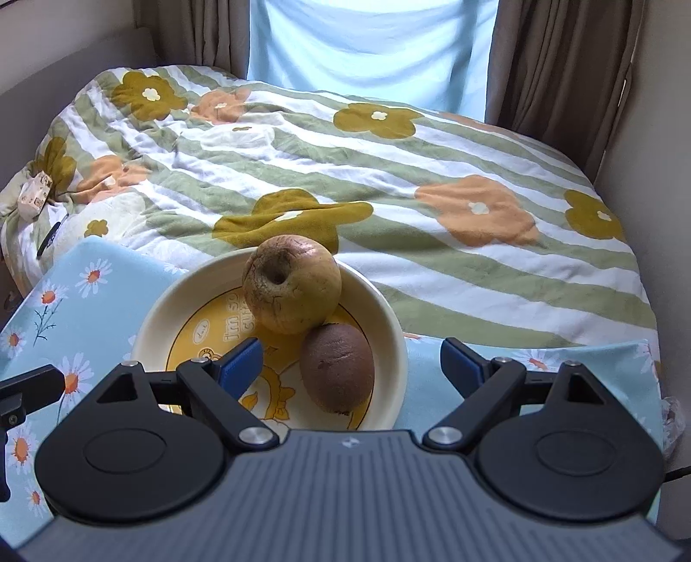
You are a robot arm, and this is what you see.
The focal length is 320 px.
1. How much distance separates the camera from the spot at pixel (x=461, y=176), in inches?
29.5 inches, roughly.
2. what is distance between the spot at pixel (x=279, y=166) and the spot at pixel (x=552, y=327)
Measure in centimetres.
I get 68.9 centimetres.
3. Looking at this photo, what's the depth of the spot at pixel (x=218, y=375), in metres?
The spot at pixel (x=218, y=375) sits about 0.092 metres away.
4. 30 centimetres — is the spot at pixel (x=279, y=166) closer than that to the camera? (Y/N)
N
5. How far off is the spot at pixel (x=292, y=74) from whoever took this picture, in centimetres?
The spot at pixel (x=292, y=74) sits about 131.3 centimetres away.
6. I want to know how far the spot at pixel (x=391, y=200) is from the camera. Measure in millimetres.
Roughly 670 millimetres.
